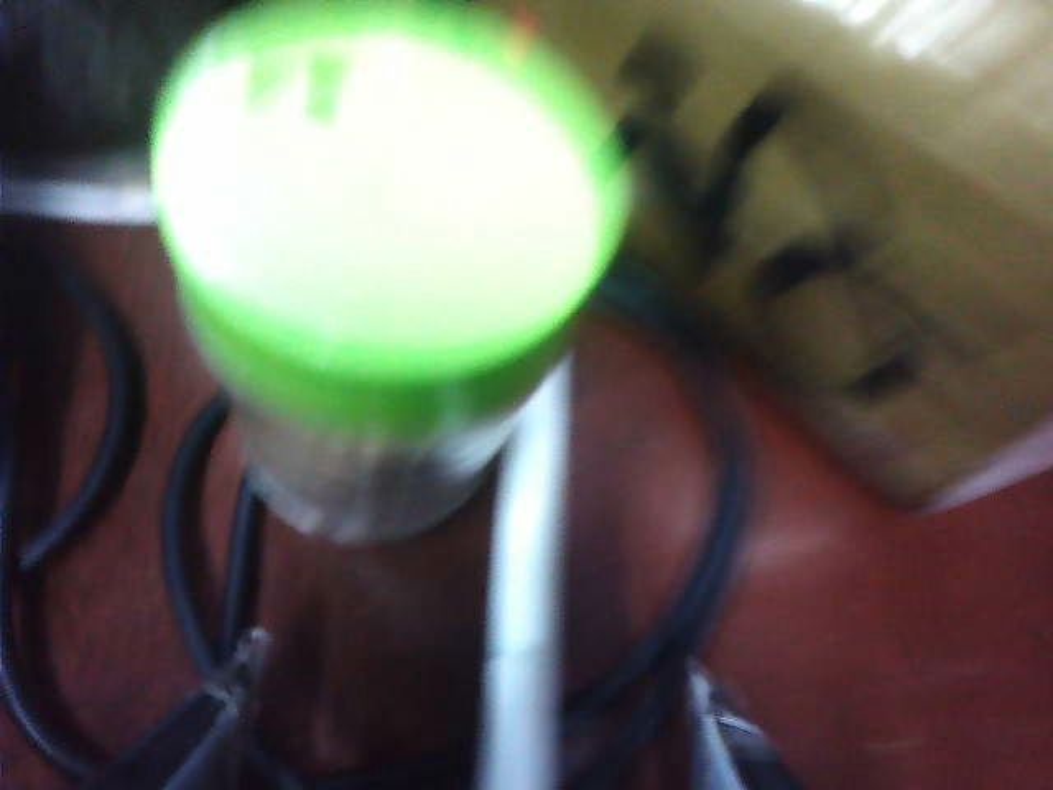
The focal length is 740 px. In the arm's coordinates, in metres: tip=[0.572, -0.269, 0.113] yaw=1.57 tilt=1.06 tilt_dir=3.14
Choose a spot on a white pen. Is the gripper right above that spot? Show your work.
White pen: pixel (527, 576)
Where the gripper would land: (479, 733)
Gap right in the image ≈ 0.007 m
Gap up in the image ≈ 0.024 m
Image right, in the arm's axes = (cos(yaw), sin(yaw)) = (cos(1.57), sin(1.57)) = (0.001, 1.000)
Image up, in the arm's axes = (-sin(yaw), cos(yaw)) = (-1.000, 0.001)
Move = gap right × image right + gap up × image up = 0.007 × (0.001, 1.000) + 0.024 × (-1.000, 0.001) = (-0.024, 0.007) m
Goal = tip + move = (0.572, -0.269) + (-0.024, 0.007) = (0.548, -0.262) m
Distance to move = √((-0.024)² + 0.007²) = 0.025 m
Lined up (within 0.02 m)? 0.025 ≥ 0.02, so no
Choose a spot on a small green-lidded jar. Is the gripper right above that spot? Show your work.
Small green-lidded jar: pixel (387, 216)
Where the gripper would land: (479, 733)
Gap right in the image ≈ -0.008 m
Gap up in the image ≈ 0.039 m
Image right, in the arm's axes = (cos(yaw), sin(yaw)) = (cos(1.57), sin(1.57)) = (0.001, 1.000)
Image up, in the arm's axes = (-sin(yaw), cos(yaw)) = (-1.000, 0.001)
Move = gap right × image right + gap up × image up = -0.008 × (0.001, 1.000) + 0.039 × (-1.000, 0.001) = (-0.039, -0.008) m
Goal = tip + move = (0.572, -0.269) + (-0.039, -0.008) = (0.533, -0.277) m
Distance to move = √((-0.039)² + (-0.008)²) = 0.040 m
Lined up (within 0.02 m)? 0.040 ≥ 0.02, so no
